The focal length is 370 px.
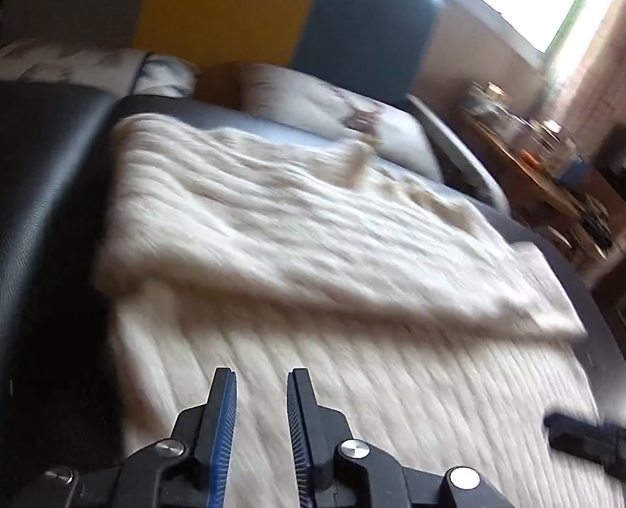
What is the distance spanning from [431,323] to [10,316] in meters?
0.255

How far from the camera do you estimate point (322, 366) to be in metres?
0.181

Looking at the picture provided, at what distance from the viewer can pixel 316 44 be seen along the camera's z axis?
0.823 m

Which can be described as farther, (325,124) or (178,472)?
(325,124)

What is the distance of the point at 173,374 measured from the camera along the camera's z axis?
138mm

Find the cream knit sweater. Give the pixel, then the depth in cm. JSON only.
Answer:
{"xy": [328, 283], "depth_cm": 20.1}

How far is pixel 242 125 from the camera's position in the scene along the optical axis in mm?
375

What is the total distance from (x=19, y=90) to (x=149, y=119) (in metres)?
0.221

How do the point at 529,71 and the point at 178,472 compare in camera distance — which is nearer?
the point at 178,472

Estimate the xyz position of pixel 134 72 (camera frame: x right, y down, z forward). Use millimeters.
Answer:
(-315, -346, 557)

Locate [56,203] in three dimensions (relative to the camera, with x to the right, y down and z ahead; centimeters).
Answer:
(-17.1, -3.8, 20.1)

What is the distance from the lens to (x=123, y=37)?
2.177 feet

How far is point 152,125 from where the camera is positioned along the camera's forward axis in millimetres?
225

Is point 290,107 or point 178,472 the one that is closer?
point 178,472

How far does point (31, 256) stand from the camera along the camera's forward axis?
16.6 cm

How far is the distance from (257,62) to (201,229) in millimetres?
781

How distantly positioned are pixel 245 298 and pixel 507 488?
8.10 inches

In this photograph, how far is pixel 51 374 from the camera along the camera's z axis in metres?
0.131
